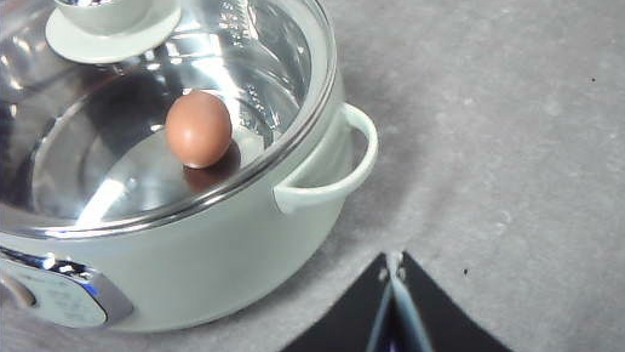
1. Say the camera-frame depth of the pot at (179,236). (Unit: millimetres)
From where the picture was taken, the pot at (179,236) is about 267 millimetres away.
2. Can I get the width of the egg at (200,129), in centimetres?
The real width of the egg at (200,129) is roughly 4.4 centimetres.
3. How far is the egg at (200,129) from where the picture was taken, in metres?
Looking through the camera, the egg at (200,129) is about 0.360 metres away.
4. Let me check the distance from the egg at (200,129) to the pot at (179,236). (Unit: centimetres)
The egg at (200,129) and the pot at (179,236) are 11.2 centimetres apart.
